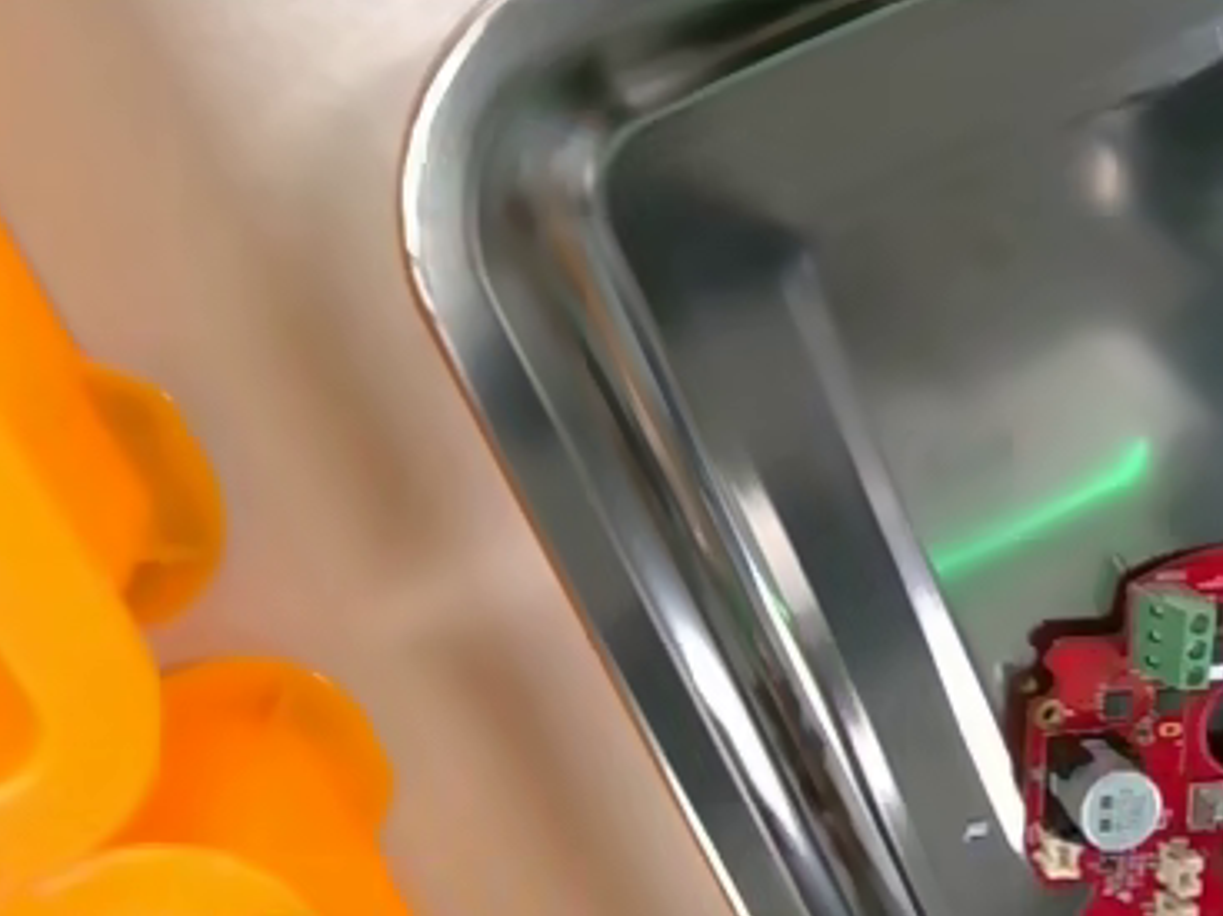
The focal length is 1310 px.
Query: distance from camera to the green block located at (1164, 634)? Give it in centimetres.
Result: 24.1 cm
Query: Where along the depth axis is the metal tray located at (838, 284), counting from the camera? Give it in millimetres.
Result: 226 mm
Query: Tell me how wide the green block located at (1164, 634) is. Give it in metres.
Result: 0.015 m
